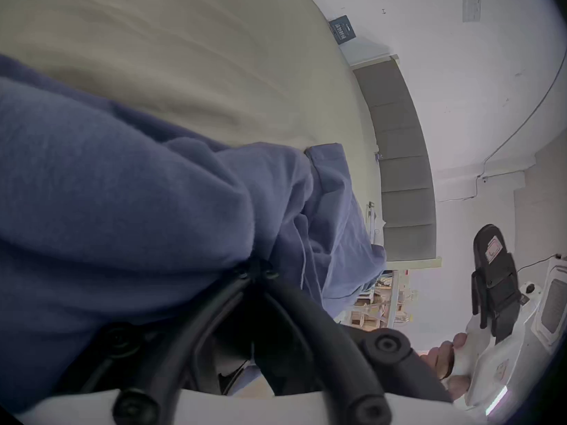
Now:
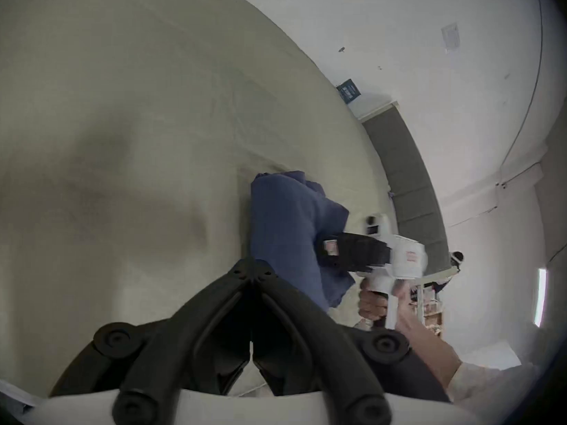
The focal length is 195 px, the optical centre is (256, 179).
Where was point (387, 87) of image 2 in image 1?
[388, 38]
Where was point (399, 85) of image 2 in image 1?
[402, 39]
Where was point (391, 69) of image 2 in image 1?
[396, 17]
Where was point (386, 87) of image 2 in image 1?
[386, 36]
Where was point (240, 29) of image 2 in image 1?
out of view
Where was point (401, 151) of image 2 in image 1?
[395, 110]
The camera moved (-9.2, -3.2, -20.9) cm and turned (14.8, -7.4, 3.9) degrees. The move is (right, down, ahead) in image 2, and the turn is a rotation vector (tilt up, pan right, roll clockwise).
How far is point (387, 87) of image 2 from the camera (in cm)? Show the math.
Same point in image 1: (388, 38)
Lens distortion: too large to triangulate
Estimated depth ≈ 107.9 cm
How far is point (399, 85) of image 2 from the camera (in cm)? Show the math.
Same point in image 1: (402, 39)
Lens distortion: too large to triangulate
Estimated depth ≈ 104.2 cm
